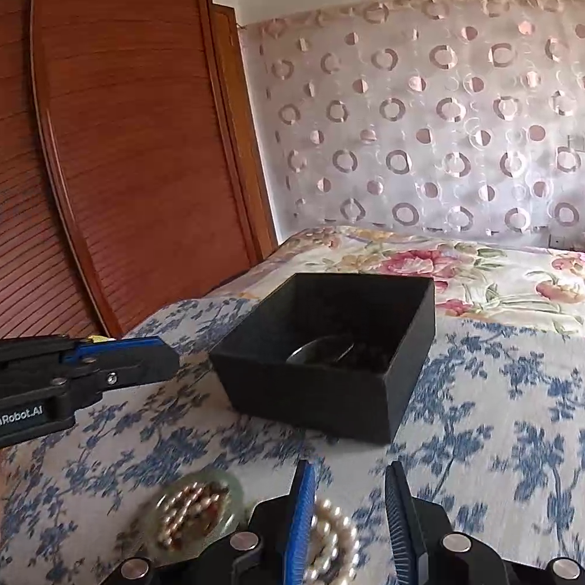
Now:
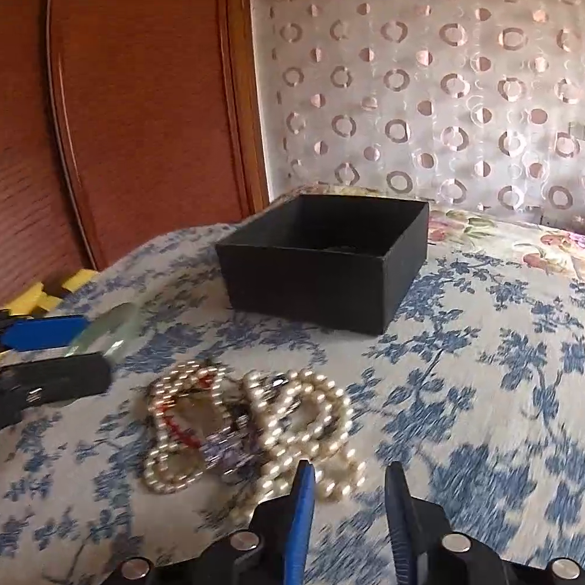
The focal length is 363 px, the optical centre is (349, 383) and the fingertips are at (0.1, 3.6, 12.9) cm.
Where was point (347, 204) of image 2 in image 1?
[345, 283]
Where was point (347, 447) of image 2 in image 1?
out of view
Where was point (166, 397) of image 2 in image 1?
[173, 526]
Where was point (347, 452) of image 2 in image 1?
out of view
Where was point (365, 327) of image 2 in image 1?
[371, 436]
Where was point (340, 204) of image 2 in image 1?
[337, 284]
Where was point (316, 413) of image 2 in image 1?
[322, 546]
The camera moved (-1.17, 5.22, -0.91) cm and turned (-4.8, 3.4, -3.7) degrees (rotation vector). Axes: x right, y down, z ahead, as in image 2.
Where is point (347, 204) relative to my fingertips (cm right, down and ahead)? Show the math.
Same point in image 1: (345, 283)
Lens distortion: too large to triangulate
Estimated depth ~ 30.1 cm
Right of the camera ~ -0.2 cm
Down from the camera ~ -16.2 cm
Offset = (right, down, depth) - fingertips = (-0.2, -16.2, 30.1) - (0.1, 3.6, 12.9) = (-0.3, -19.8, 17.2) cm
Between the fingers? no
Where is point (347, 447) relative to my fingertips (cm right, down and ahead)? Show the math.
Same point in image 1: out of view, so can't triangulate
Estimated depth ~ 17.3 cm
Right of the camera = (x - centre x) * depth / focal length = (347 - 349) * 17.3 / 363 = -0.1 cm
Down from the camera = (y - centre y) * depth / focal length = (447 - 383) * 17.3 / 363 = 3.1 cm
Offset = (right, down, depth) - fingertips = (-0.1, 3.1, 17.3) - (0.1, 3.6, 12.9) = (-0.2, -0.5, 4.4) cm
Between the fingers? no
